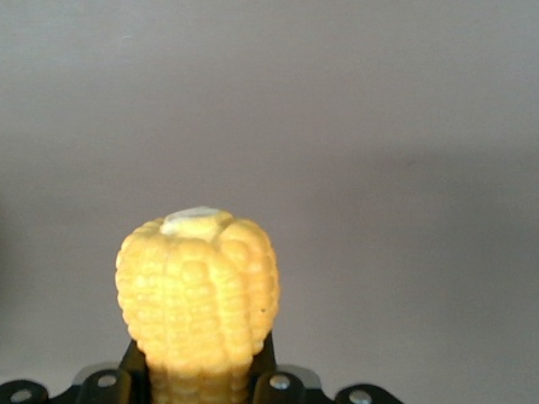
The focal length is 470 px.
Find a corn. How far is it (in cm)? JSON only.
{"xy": [196, 277], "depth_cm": 12.2}
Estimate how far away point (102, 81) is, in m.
0.427
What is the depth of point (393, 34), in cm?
39.4
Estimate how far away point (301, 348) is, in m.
0.470
